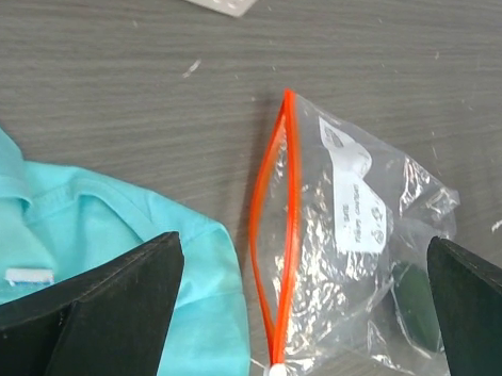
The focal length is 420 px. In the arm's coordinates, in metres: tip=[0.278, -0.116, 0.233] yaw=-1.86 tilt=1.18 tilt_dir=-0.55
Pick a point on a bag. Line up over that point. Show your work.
Bag: pixel (346, 229)
Where the gripper would land: (159, 266)
Error right in the picture ≈ 0.125 m
Error up in the picture ≈ 0.030 m
Picture right, in the arm's axes = (cos(yaw), sin(yaw)) = (cos(-1.86), sin(-1.86)) = (-0.285, -0.958)
Picture up, in the arm's axes = (-sin(yaw), cos(yaw)) = (0.958, -0.285)
Move = error right × picture right + error up × picture up = 0.125 × (-0.285, -0.958) + 0.030 × (0.958, -0.285) = (-0.007, -0.128) m
Goal = tip + move = (0.278, -0.116) + (-0.007, -0.128) = (0.271, -0.244) m
Distance to move = √((-0.007)² + (-0.128)²) = 0.128 m
Already lined up (within 0.02 m)? 0.128 ≥ 0.02, so no
